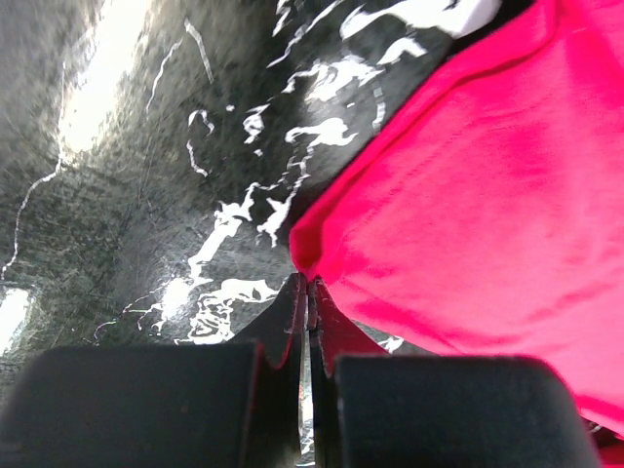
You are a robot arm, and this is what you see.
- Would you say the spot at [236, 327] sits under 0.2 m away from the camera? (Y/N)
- Y
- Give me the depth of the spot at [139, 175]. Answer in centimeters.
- 13.1 cm
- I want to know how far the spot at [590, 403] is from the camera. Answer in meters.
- 0.031 m
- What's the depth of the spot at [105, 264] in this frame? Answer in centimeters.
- 14.9 cm
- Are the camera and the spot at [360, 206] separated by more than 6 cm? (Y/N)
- Y
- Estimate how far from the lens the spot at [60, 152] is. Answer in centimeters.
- 12.2 cm
